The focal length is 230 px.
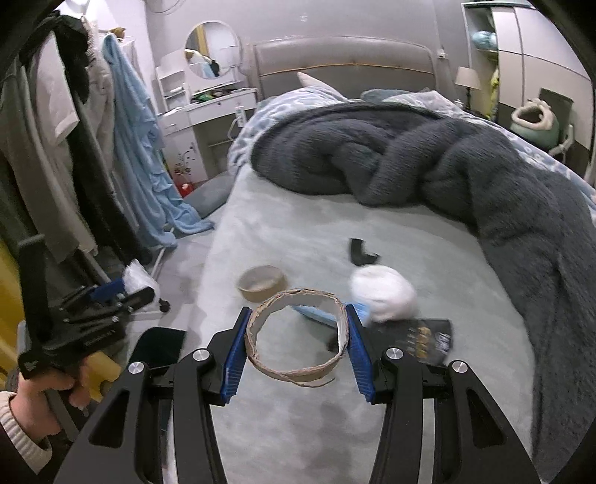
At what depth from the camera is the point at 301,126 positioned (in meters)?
0.415

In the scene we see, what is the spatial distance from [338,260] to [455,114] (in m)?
1.448

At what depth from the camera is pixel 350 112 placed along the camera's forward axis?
0.415 metres

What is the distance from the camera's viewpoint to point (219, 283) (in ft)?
0.997

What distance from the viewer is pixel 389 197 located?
0.357 meters

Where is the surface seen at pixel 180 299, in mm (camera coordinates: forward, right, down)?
(861, -493, 205)

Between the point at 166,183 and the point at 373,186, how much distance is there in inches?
47.33

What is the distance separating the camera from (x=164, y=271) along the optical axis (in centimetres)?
100.2

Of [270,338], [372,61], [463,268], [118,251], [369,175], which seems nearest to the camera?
[270,338]

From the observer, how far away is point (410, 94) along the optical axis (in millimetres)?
1176

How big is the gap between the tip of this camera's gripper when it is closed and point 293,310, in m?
0.119

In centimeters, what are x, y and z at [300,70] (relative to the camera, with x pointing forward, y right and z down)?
(123.0, 2.3, -126.3)

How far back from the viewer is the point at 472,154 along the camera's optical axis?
0.214 m

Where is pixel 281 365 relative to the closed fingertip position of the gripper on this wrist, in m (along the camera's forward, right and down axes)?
(0.069, -0.017, 0.073)

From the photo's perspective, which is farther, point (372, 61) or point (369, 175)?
point (372, 61)

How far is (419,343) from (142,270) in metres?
0.300

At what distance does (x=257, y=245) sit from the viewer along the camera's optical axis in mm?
343

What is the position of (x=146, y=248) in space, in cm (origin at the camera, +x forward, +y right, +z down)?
(60.3, -47.1, -0.6)

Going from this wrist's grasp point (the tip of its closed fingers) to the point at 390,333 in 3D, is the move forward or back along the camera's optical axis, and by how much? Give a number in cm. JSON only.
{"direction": "forward", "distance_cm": 6.0}

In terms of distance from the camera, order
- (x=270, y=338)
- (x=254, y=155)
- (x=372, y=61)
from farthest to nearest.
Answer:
1. (x=372, y=61)
2. (x=254, y=155)
3. (x=270, y=338)

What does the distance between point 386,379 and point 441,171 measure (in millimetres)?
328

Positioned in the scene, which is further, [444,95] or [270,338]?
[444,95]

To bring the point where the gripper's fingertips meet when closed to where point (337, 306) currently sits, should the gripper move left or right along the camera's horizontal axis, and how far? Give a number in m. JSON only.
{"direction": "right", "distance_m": 0.020}

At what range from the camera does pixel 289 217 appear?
38.5 cm

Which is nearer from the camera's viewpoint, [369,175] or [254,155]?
[369,175]

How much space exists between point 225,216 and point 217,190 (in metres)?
1.074

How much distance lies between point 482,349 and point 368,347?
19.3 cm
